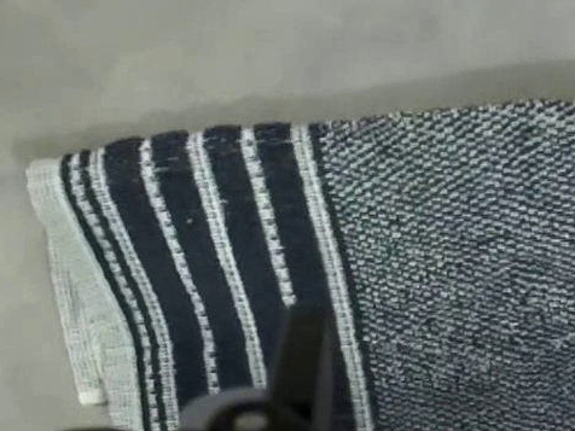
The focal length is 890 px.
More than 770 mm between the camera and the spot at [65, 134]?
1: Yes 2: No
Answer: 2
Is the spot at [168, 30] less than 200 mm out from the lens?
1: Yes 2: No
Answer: 2
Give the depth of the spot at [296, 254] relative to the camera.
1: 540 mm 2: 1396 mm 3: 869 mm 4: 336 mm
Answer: 4
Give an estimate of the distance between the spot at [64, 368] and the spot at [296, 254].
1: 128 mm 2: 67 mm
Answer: 1
